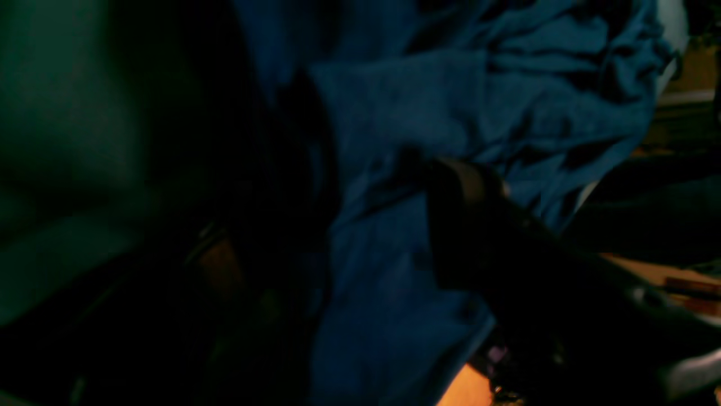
The range from the camera to pixel <635, 207> is 722 mm.
Pixel <691, 130> has a depth from the camera of 677 mm.
From the lens, pixel <695, 124> is about 663 mm away.
In camera coordinates, pixel <673, 129> has a depth of 699 mm.
The z-distance from the camera to pixel <685, 192> is 649 mm.
Pixel <15, 140> appears at a camera distance of 64 mm.
The depth of pixel <691, 107> is 645 mm.
